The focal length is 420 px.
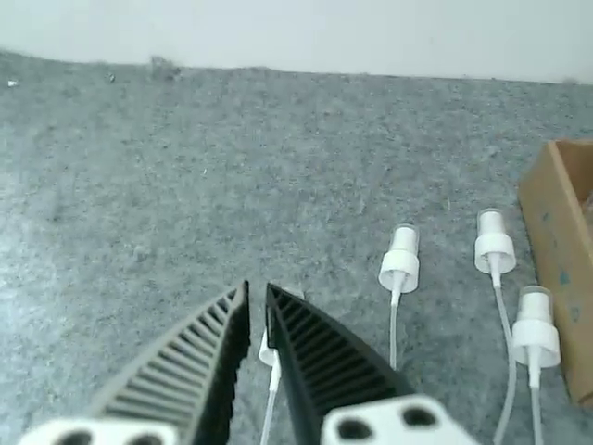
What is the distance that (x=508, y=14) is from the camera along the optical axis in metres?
0.461

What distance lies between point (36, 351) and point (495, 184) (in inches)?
15.36

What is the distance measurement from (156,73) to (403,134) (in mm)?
295

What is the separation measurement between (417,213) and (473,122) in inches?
6.09

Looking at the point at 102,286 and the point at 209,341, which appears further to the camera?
the point at 102,286

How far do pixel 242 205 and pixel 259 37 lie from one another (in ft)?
0.860

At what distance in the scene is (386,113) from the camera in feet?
1.493

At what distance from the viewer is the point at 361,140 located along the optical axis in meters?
0.429

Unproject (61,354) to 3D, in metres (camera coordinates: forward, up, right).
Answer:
(0.281, -0.086, -0.157)

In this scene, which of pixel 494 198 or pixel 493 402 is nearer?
pixel 493 402

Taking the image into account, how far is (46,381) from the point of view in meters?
0.272

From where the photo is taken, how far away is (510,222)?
35.1cm

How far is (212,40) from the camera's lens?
1.732 feet

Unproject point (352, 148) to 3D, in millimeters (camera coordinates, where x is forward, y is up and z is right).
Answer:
(421, 78, 57)

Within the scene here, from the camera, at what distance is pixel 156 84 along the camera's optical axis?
1.577 ft

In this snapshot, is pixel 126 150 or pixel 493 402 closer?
pixel 493 402

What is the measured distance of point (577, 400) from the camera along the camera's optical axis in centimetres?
24.4

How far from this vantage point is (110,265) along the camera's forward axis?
323 mm

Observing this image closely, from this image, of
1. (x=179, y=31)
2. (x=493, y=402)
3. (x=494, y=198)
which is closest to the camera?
(x=493, y=402)

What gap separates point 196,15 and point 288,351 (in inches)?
20.02

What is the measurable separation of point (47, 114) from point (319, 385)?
47.1 centimetres

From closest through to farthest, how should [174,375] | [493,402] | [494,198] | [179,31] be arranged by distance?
[174,375] → [493,402] → [494,198] → [179,31]

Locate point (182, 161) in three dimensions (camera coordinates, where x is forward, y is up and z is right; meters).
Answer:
(0.405, 0.063, -0.110)
